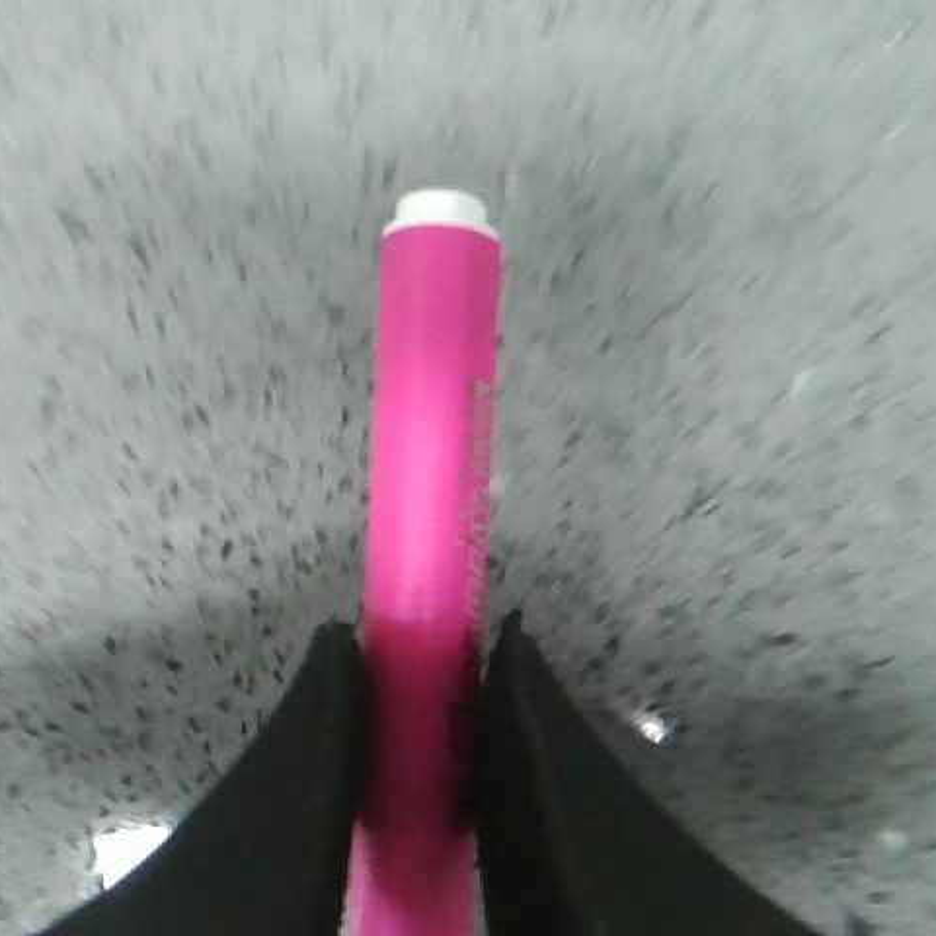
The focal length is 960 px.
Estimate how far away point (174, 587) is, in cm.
15.1
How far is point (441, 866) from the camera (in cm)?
10.3
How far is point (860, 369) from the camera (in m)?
0.155
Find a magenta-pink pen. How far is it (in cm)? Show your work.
Location: (424, 595)
Edges: (368, 560), (487, 566)
Apparent size = √((487 - 368)² + (566 - 560)²) = 119 px
True size ≈ 1.4 cm
Depth = focal length · true size / apparent size = 960 · 1.4 / 119 = 11.3 cm
